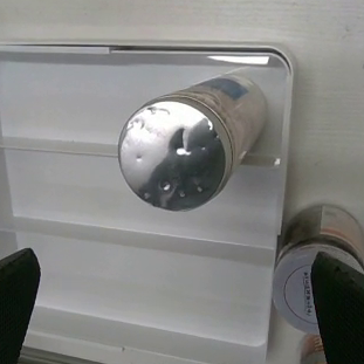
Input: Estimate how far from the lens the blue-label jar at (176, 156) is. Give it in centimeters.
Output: about 22.8 centimeters
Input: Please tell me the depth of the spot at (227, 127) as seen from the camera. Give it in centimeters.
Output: about 23.3 centimeters
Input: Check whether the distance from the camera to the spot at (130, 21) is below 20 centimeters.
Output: no
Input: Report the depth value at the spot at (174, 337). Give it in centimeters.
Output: about 43.6 centimeters
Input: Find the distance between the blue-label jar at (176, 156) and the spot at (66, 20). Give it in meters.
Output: about 0.226 meters
